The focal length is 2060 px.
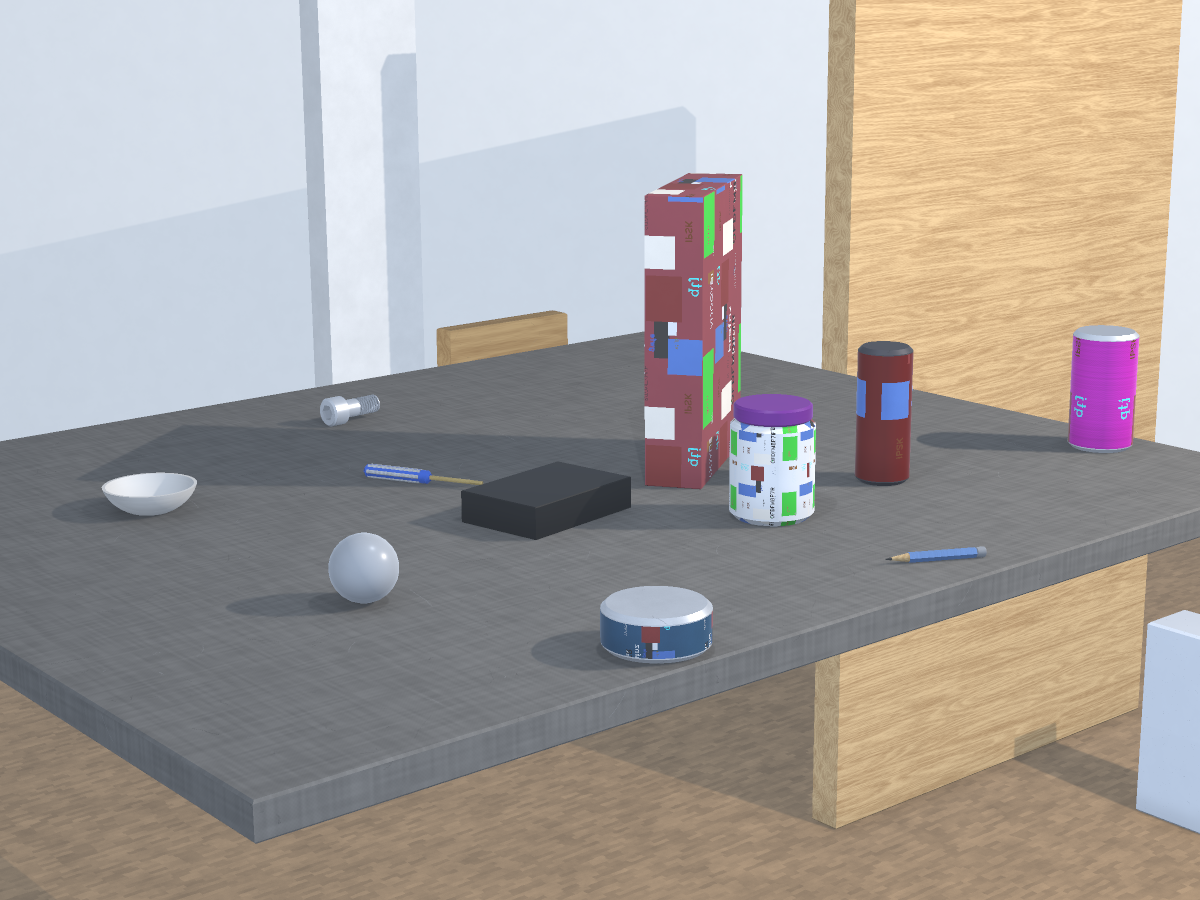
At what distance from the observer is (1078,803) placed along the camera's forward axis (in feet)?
11.33

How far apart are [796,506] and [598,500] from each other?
181mm

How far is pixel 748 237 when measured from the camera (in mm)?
5200

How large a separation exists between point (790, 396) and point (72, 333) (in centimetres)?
387.6

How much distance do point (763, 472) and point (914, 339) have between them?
1.46m

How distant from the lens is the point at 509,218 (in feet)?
17.20

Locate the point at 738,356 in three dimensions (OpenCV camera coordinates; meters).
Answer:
(0.143, -0.096, 2.117)

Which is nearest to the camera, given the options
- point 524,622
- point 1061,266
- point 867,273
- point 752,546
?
point 524,622

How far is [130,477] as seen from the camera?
1951 millimetres

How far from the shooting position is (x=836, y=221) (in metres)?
3.13

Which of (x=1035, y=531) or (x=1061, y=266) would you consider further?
(x=1061, y=266)

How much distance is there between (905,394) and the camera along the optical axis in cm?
197.1

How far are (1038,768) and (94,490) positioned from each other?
2101 millimetres

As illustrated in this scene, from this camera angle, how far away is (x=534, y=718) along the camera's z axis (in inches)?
56.09

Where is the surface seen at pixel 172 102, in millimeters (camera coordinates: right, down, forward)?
(-1091, -887, 5247)

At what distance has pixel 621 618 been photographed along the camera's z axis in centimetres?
151.9

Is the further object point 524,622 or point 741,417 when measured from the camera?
point 741,417
